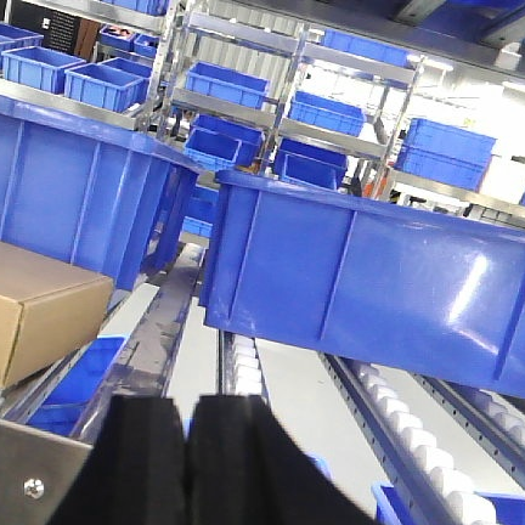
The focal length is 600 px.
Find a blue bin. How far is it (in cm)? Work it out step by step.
Pixel: (310, 266)
Edge pixels: (376, 361), (410, 209)
Apparent size = sqrt((410 - 376)^2 + (361 - 209)^2) = 156 px
Real size ≈ 16.9 cm
Distance from the camera = focal length * real size / apparent size = 600 * 16.9 / 156 = 65.0 cm
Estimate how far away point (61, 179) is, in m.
0.507
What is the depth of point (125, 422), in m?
0.098
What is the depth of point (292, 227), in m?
0.637
